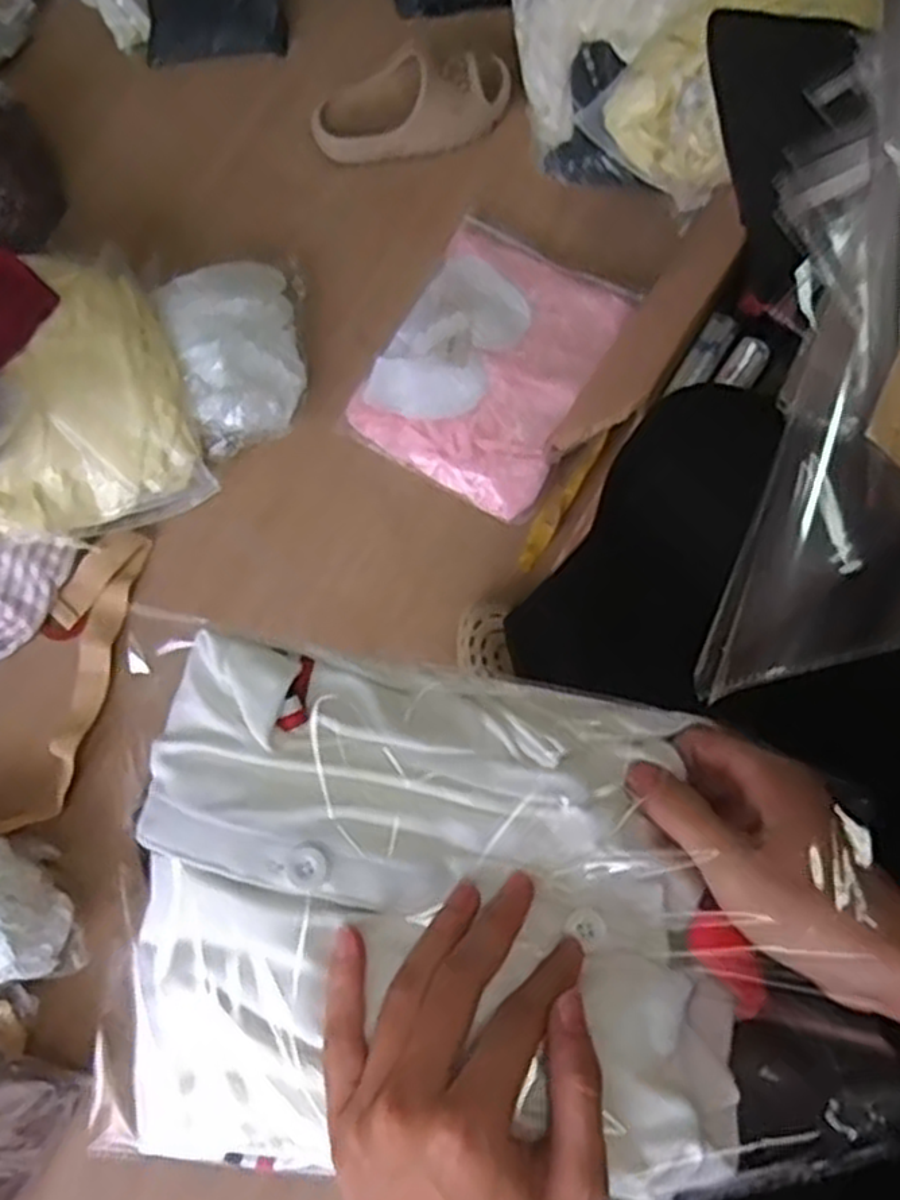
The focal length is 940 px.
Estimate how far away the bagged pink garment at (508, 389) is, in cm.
108.9
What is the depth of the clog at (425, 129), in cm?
113.6
